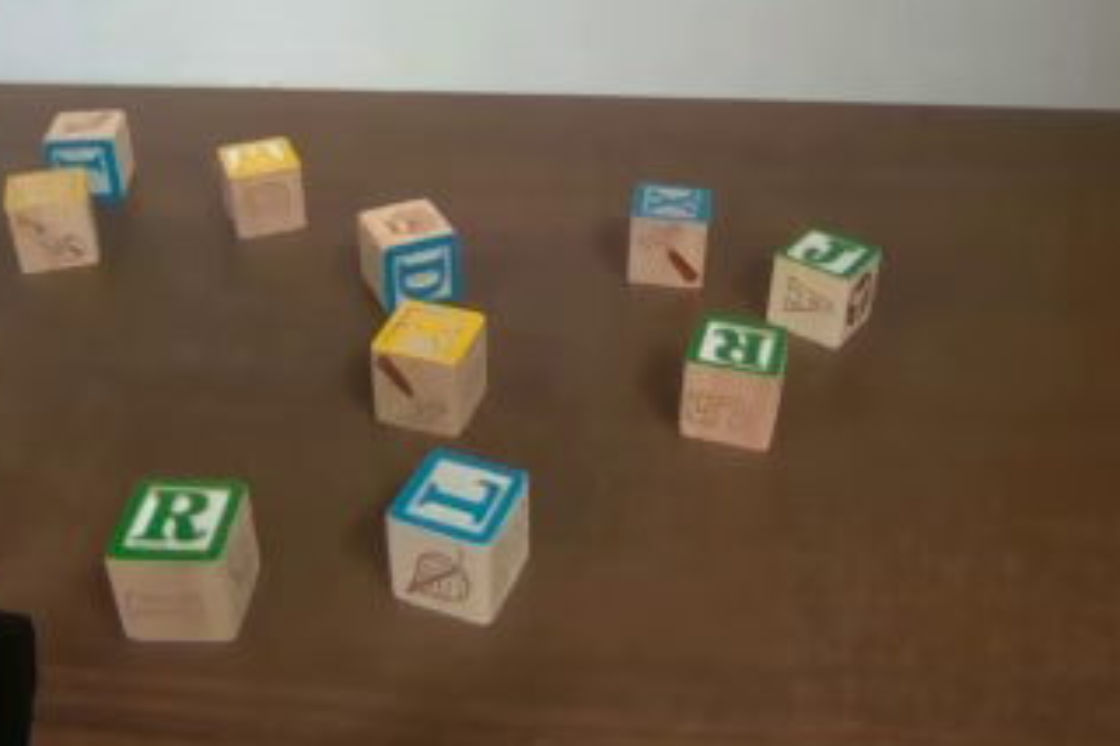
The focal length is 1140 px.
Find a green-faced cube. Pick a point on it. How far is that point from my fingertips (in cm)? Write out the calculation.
Where the fingertips would meet: pixel (551, 644), depth ≈ 9.5 cm
Green-faced cube: pixel (187, 548), depth ≈ 29.4 cm
Forward = object depth - fingertip depth = 29.4 - 9.5 = 19.9 cm
Right of the fingertips ≈ -9.5 cm
Down from the fingertips ≈ 4.8 cm
Distance = √(forward² + right² + down²) = √(19.9² + (-9.5)² + 4.8²) = 22.6 cm
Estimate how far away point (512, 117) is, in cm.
61.8
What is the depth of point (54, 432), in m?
0.386
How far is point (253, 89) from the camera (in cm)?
64.2
